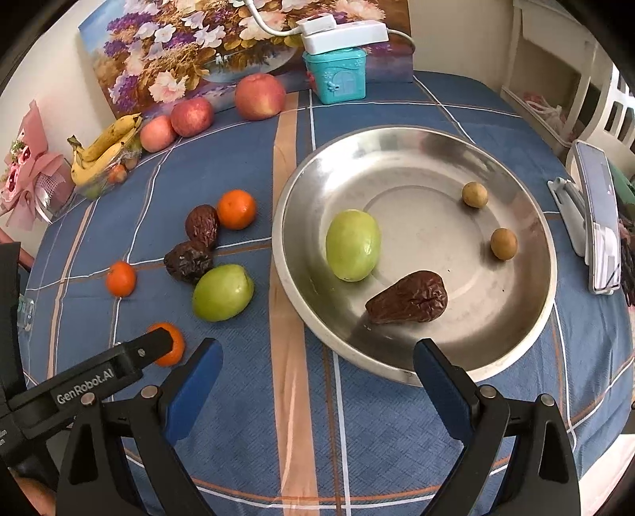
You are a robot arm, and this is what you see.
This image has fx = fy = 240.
Which is nearer in depth, the steel plate at column 286, row 222 or the teal box at column 336, row 76?
[A] the steel plate
[B] the teal box
A
open gripper how much for the green fruit at column 352, row 245?
[A] 37 millimeters
[B] 19 millimeters
A
Find the distance between the date at column 409, row 298 and the green fruit at column 352, row 245.
[A] 49 millimeters
[B] 100 millimeters
[C] 24 millimeters
A
Please report the distance between the lens and the green fruit at column 352, row 245.
[A] 217 millimeters
[B] 108 millimeters
[C] 77 millimeters
[D] 153 millimeters
D
